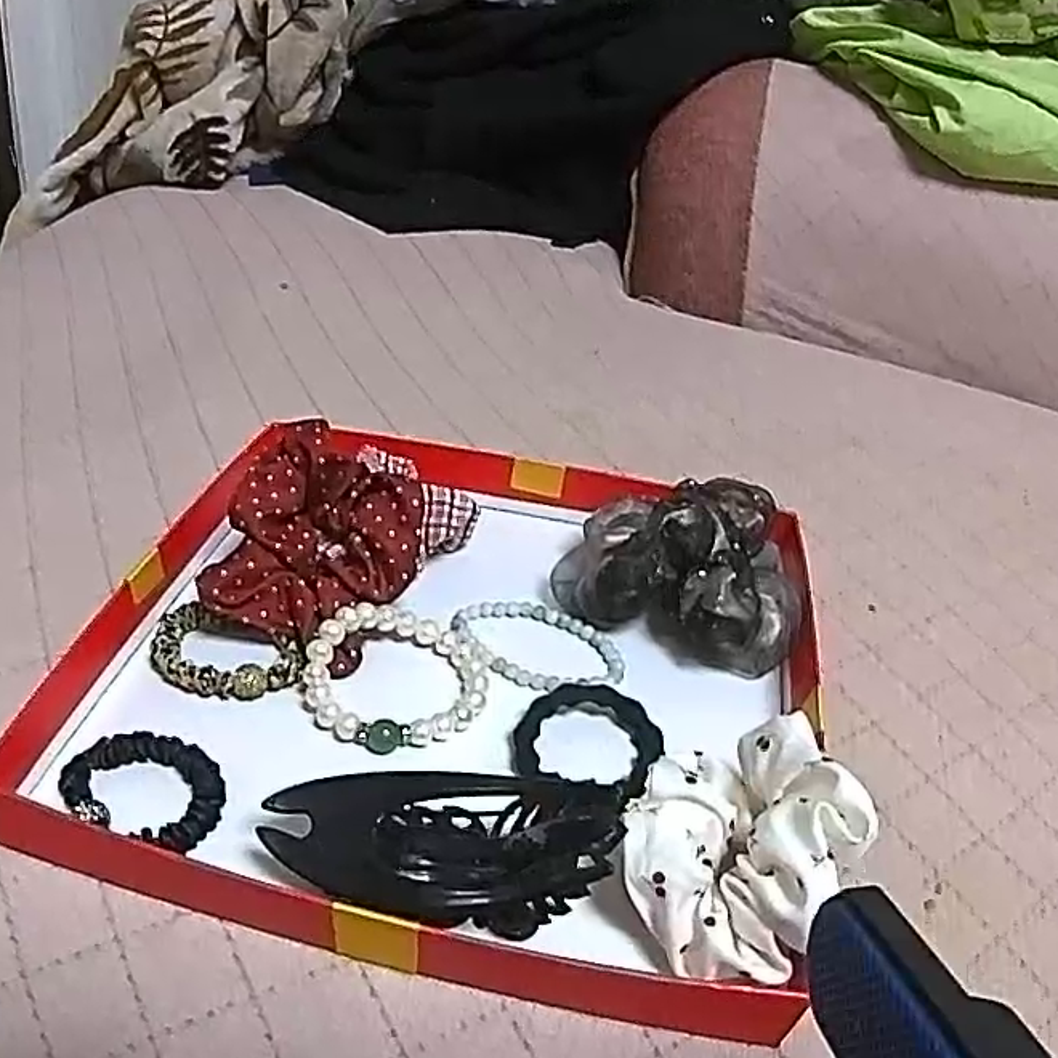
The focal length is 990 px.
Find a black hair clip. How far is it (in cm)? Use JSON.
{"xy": [398, 842], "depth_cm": 27.7}
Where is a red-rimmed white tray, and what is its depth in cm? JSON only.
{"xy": [95, 690], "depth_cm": 35.8}
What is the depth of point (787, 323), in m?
0.73
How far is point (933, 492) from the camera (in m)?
0.52
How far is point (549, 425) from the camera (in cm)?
56.0
